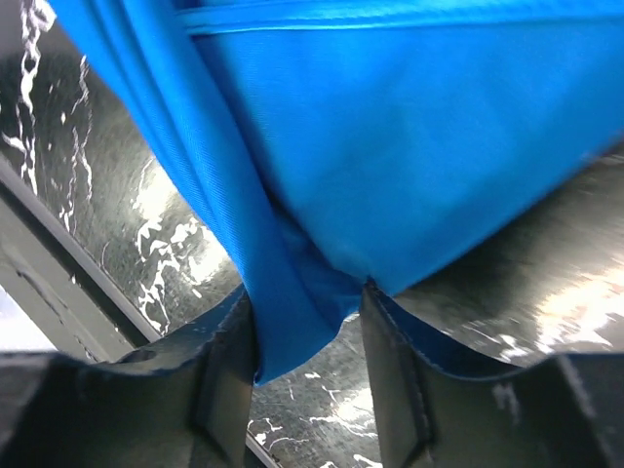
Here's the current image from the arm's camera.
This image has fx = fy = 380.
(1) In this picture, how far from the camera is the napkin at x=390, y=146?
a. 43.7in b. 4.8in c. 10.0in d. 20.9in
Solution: b
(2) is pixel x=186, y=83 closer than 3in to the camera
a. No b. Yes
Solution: a
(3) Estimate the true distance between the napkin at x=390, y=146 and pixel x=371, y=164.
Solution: 0.3in
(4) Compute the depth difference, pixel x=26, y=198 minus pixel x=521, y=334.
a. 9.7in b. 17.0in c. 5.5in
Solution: c
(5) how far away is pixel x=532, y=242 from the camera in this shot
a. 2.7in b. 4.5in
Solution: b
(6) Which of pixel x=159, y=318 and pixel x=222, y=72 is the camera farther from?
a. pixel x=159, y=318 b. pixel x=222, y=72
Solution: a
